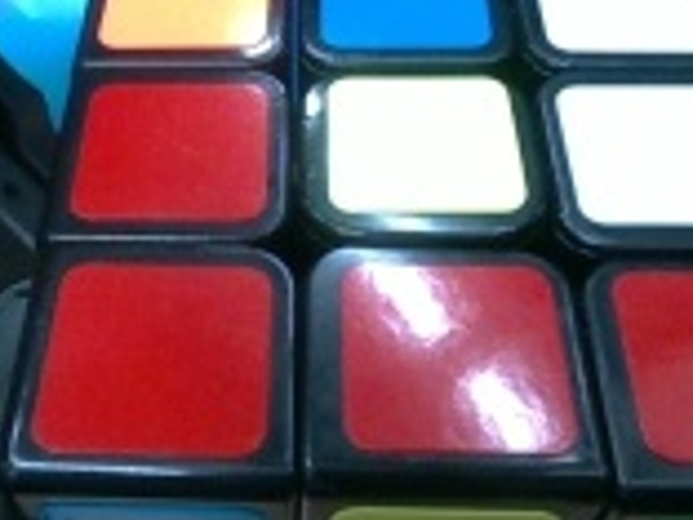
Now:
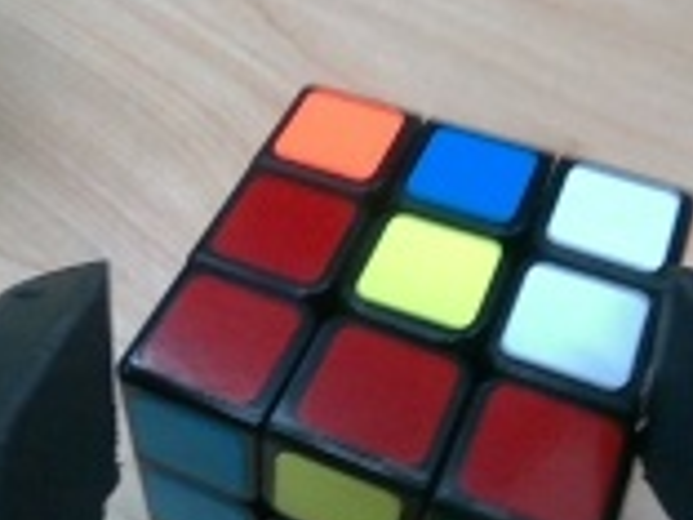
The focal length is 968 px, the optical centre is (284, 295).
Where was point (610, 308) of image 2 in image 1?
moved
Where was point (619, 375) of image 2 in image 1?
moved
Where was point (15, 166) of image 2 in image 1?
hidden
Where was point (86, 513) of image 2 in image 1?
on the gripper
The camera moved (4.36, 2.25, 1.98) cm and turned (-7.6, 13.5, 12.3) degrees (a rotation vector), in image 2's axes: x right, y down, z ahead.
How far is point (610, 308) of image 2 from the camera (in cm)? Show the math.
Match in image 1: it moved, so can't triangulate
Estimated depth ≈ 9.6 cm
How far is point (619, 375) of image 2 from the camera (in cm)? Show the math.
Match in image 1: it moved, so can't triangulate
Estimated depth ≈ 9.1 cm
